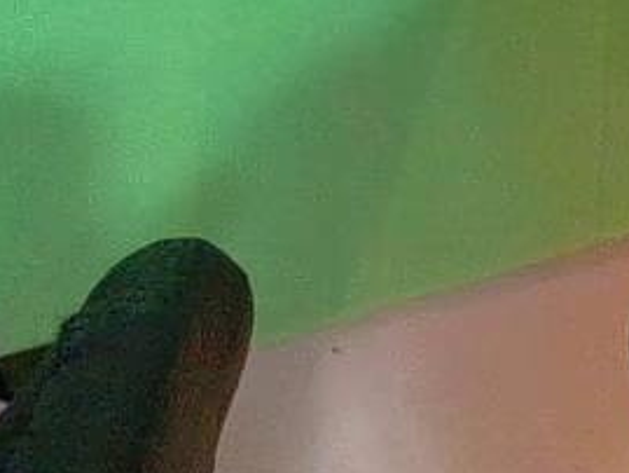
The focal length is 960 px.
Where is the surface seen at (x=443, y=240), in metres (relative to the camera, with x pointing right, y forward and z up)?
(0.059, 0.438, -0.002)

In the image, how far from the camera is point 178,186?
377 millimetres

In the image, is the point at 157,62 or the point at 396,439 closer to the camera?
the point at 157,62

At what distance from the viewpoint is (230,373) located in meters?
0.10

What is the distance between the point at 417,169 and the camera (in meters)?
0.41

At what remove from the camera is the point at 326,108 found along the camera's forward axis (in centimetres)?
38.0

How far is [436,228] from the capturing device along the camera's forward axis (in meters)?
0.43

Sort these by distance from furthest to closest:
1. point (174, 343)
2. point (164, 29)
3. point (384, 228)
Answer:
point (384, 228) > point (164, 29) > point (174, 343)

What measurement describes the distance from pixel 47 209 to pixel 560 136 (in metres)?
0.22

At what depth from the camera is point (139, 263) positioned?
96mm

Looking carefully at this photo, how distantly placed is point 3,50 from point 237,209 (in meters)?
0.11

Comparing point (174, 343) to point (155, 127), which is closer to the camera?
point (174, 343)

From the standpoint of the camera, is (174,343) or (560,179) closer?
(174,343)

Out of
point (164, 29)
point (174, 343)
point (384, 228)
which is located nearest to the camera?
point (174, 343)

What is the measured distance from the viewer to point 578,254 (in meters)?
0.47

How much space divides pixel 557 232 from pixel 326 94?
152 mm

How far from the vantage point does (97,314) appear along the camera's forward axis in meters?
0.09

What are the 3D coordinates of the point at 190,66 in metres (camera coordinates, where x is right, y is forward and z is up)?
(-0.045, 0.351, 0.062)

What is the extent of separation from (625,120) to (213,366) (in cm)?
38.1

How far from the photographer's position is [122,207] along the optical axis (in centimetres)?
37.5

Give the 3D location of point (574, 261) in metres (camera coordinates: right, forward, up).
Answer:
(0.130, 0.476, -0.013)

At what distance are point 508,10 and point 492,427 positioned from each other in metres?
0.25

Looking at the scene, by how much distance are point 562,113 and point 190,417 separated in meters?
0.37
